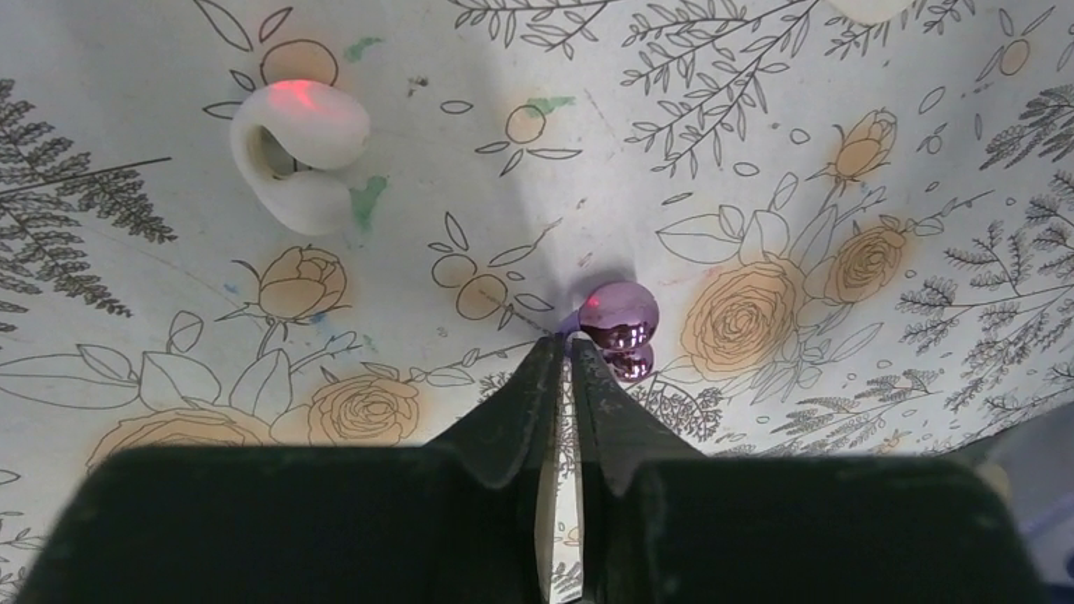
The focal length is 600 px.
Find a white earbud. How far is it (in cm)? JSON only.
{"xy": [312, 118], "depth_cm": 10.0}
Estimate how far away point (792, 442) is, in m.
0.213
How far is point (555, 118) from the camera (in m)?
0.125
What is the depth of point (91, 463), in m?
0.131
